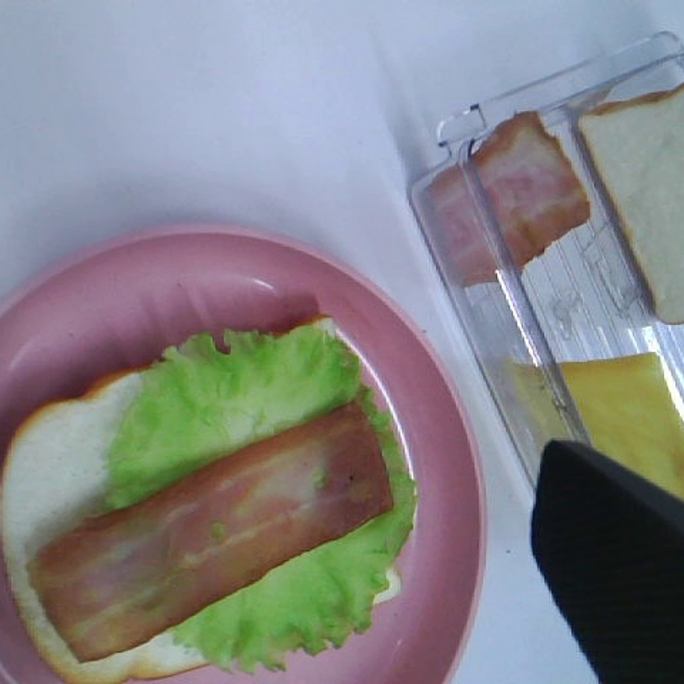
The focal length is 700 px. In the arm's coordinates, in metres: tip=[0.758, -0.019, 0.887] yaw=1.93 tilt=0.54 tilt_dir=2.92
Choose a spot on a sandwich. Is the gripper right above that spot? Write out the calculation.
Sandwich: pixel (148, 573)
Going straight down, the gripper lands at: (132, 432)
Offset right in the picture ≈ 0.006 m
Offset up in the picture ≈ -0.043 m
Picture right, in the arm's axes = (cos(yaw), sin(yaw)) = (cos(1.93), sin(1.93)) = (-0.352, 0.936)
Picture up, in the arm's axes = (-sin(yaw), cos(yaw)) = (-0.936, -0.352)
Move = offset right * picture right + offset up * picture up = 0.006 * (-0.352, 0.936) + (-0.043) * (-0.936, -0.352) = (0.038, 0.021) m
New position = tip + move = (0.758, -0.019) + (0.038, 0.021) = (0.796, 0.002) m
Distance to move = sqrt(0.038^2 + 0.021^2) = 0.043 m
Lined up (within 0.02 m)? 0.043 >= 0.02, so no
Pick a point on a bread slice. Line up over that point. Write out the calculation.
Bread slice: pixel (649, 143)
Going straight down, the gripper lands at: (132, 432)
Offset right in the picture ≈ 0.223 m
Offset up in the picture ≈ 0.124 m
Picture right, in the arm's axes = (cos(yaw), sin(yaw)) = (cos(1.93), sin(1.93)) = (-0.352, 0.936)
Picture up, in the arm's axes = (-sin(yaw), cos(yaw)) = (-0.936, -0.352)
Move = offset right * picture right + offset up * picture up = 0.223 * (-0.352, 0.936) + 0.124 * (-0.936, -0.352) = (-0.195, 0.165) m
New position = tip + move = (0.758, -0.019) + (-0.195, 0.165) = (0.563, 0.146) m
Distance to move = sqrt((-0.195)^2 + 0.165^2) = 0.255 m
Lined up to begin with (within 0.02 m)? 0.255 >= 0.02, so no
